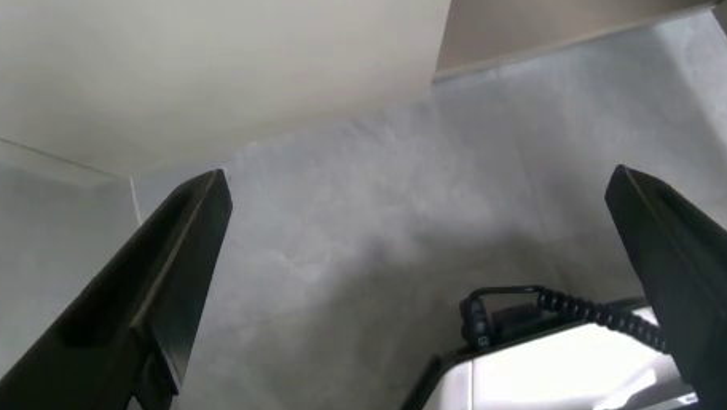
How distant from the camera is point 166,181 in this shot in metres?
0.756

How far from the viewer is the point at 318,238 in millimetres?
740

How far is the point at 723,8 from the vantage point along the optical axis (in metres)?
0.605

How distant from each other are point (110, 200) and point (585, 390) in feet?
2.009

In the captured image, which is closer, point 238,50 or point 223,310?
point 238,50

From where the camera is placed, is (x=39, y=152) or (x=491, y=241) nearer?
(x=39, y=152)

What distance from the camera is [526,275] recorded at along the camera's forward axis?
71.8 centimetres

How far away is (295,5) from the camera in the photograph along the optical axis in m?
0.359

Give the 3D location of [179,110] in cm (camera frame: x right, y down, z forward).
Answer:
(-16.9, -8.6, 48.4)

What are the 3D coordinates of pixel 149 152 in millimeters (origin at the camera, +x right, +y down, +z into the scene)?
(-232, -57, 571)

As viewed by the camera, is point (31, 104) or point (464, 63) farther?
point (464, 63)

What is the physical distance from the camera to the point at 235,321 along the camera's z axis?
2.401 ft

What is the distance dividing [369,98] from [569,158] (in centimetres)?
32.5

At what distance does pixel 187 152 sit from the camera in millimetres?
605

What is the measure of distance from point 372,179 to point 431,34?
0.981 feet

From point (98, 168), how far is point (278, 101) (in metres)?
0.221

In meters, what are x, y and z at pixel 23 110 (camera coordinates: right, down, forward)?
(-0.259, -0.072, 0.402)

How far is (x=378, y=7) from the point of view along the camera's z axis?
395 millimetres

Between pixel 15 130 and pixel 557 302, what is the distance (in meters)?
0.497

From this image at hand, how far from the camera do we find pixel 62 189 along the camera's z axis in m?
0.591

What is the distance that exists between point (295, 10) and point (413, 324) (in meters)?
0.479
